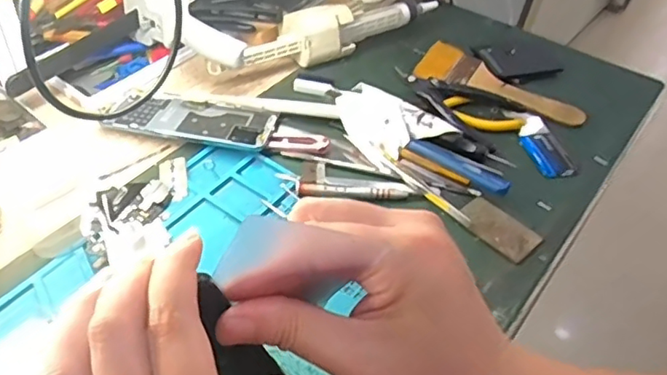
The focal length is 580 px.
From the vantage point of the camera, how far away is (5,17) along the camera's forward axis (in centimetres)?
51.0

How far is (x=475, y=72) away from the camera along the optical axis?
62.0 centimetres

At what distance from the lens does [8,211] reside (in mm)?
442

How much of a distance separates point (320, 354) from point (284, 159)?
300 millimetres

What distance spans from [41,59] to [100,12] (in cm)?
9.5

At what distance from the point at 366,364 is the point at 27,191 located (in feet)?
1.170

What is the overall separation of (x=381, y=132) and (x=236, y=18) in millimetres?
214

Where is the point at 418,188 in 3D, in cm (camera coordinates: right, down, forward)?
(6.9, 0.0, 49.8)

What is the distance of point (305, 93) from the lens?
1.890 feet

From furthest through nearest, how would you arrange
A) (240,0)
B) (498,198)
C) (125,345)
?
1. (240,0)
2. (498,198)
3. (125,345)

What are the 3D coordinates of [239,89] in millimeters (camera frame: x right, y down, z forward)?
(-95, -100, 575)

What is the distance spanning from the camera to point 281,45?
1.959 ft

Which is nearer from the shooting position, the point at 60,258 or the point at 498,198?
the point at 60,258

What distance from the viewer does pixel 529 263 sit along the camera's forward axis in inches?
18.27

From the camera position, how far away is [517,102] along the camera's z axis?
0.588 meters

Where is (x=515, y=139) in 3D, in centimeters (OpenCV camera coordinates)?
(16.8, -4.6, 56.5)

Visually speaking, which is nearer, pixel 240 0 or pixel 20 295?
pixel 20 295

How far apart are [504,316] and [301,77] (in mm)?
300

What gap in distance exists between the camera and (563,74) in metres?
0.649

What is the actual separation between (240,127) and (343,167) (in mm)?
102

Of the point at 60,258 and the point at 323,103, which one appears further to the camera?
the point at 323,103

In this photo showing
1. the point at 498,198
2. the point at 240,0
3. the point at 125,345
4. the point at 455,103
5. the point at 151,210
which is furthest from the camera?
the point at 240,0

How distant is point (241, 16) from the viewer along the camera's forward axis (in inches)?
24.06
